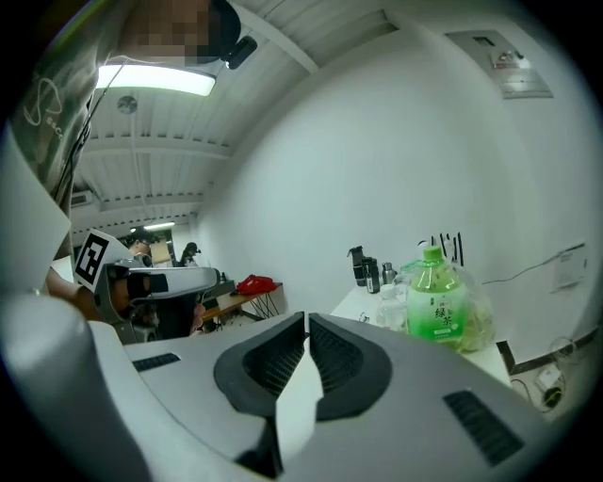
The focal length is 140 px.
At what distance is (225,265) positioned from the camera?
2.58 m

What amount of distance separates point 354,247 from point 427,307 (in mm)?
879

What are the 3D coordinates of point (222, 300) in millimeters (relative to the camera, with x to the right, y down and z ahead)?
(-851, 590, 1306)

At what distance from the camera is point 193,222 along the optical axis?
3696 millimetres

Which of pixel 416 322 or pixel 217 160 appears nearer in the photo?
pixel 416 322

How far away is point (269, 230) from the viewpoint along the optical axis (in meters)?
1.57

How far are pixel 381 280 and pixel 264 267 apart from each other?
4.599 feet

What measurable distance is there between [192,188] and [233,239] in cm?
189.4

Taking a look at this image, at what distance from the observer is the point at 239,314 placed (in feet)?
8.31

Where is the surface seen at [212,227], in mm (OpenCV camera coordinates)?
(-1987, -366, 2745)

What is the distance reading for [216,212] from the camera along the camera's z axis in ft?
8.21

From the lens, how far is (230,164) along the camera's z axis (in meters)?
1.95

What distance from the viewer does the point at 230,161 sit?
1.94 m

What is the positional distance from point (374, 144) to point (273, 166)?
1001 millimetres

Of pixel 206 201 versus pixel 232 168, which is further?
pixel 206 201

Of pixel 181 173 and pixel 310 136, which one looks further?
pixel 181 173

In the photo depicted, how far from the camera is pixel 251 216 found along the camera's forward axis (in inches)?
69.00

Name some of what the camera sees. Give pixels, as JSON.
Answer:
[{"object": "clear bag", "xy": [479, 318]}]
